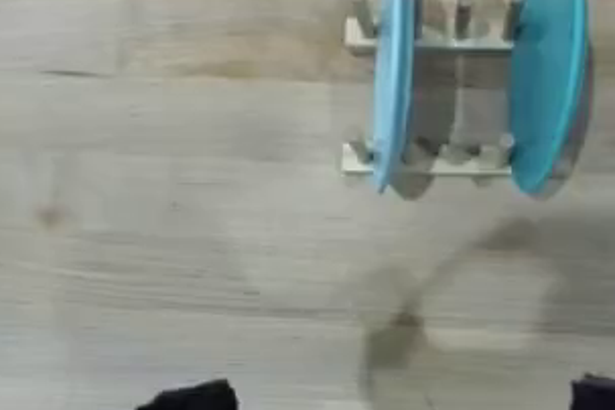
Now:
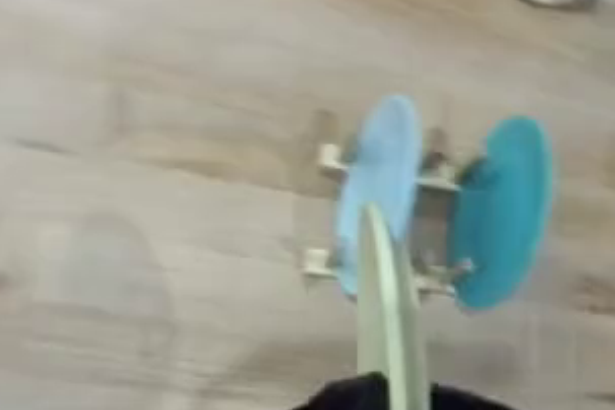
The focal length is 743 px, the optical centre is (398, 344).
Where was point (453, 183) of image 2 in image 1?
[504, 40]
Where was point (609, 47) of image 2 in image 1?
out of view
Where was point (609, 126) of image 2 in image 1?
out of view
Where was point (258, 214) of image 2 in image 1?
[290, 112]
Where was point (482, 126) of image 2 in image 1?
out of view
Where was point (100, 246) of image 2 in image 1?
[136, 169]
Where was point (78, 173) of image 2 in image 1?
[106, 95]
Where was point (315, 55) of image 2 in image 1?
out of view
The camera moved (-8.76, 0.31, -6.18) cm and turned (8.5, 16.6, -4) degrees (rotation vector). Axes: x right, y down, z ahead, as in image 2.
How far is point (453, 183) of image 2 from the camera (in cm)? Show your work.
In image 1: (504, 40)
Lens distortion: small
With the camera's turn undone = (504, 40) rotated by (-8.5, -16.6, 4) degrees = (303, 164)
Parallax in x = 303 − 453 = -150 px
Pixels from centre = 303 − 398 = -95 px
Depth = (focal length × move right − pixels from centre × move ahead) / parallax = (743 × (-8.76) − (-95) × (-6.18)) / (-150) = (-6508.68 − 587.1) / (-150) = -7095.78 / (-150) = 47.3 cm
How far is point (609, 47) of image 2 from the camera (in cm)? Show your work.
In image 1: out of view, so can't triangulate
Depth by eye ≈ 53.4 cm
